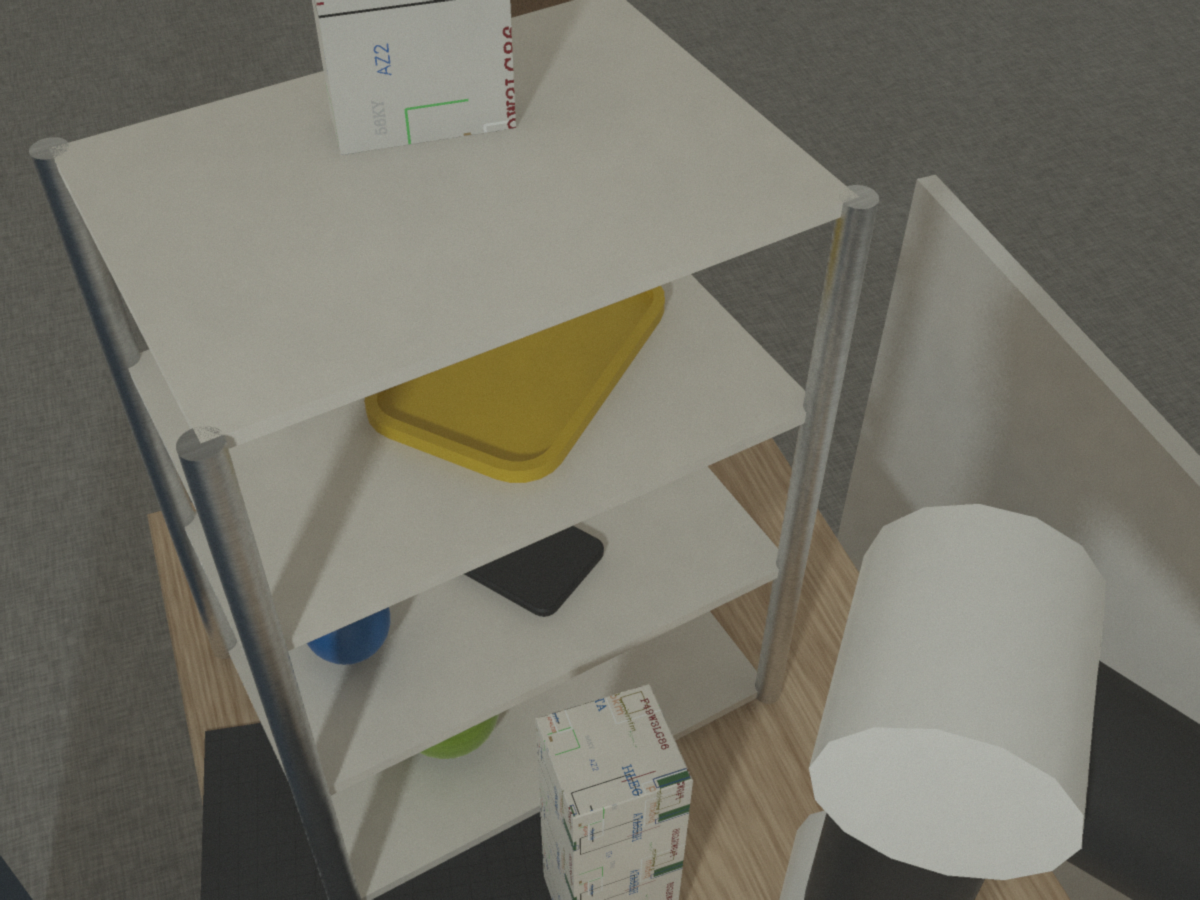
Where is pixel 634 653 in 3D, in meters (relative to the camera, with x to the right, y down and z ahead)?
(0.027, 0.162, 1.041)

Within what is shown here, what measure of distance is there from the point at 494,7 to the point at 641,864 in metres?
0.502

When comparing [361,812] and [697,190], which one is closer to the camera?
[697,190]

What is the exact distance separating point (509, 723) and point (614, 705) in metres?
0.242

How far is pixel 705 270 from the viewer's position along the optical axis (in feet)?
8.094

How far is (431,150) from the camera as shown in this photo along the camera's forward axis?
0.706 m

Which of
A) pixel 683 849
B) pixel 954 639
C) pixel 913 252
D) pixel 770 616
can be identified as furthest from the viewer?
pixel 913 252

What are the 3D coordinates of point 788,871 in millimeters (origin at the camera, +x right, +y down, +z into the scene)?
(112, 250, 776)

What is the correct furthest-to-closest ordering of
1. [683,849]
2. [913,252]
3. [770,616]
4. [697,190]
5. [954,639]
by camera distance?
[913,252], [770,616], [683,849], [697,190], [954,639]

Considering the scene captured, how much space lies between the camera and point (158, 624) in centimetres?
190.8

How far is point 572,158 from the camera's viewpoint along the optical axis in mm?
702

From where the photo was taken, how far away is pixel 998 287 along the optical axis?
1144 mm

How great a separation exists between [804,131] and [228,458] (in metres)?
2.398

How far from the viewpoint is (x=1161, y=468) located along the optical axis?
1001 mm

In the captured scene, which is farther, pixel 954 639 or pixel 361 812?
pixel 361 812

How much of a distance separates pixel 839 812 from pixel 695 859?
16.43 inches

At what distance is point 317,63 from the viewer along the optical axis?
9.694ft

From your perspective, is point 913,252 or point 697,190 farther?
point 913,252

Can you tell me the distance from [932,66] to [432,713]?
252.8 centimetres

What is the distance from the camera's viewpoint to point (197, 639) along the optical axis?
1.061 meters

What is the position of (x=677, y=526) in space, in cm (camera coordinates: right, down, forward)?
(5.5, 5.4, 92.9)

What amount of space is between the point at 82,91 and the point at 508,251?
2.568 metres

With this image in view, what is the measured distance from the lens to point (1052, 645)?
0.514 metres
